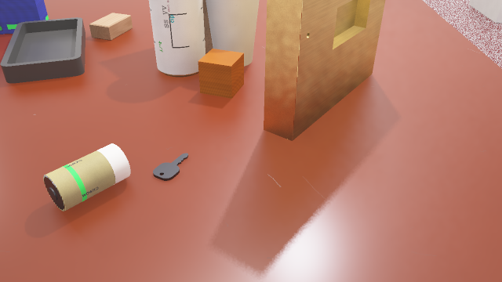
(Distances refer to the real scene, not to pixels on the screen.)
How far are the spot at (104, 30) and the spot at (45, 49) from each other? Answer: 9.1 cm
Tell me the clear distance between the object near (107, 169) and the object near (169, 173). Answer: 2.1 cm
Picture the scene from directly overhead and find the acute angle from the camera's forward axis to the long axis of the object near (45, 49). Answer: 18°
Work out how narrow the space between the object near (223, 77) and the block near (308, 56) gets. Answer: 7.0 cm
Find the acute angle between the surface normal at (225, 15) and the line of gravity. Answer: 84°
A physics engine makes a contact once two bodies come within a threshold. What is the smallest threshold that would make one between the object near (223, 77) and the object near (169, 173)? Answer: 12.2 cm
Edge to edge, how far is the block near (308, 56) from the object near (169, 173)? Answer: 8.8 cm
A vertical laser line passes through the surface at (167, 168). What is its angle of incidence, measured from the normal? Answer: 0°
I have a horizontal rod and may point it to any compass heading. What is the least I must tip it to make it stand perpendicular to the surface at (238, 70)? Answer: 0°
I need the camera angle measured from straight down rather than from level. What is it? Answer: 56°
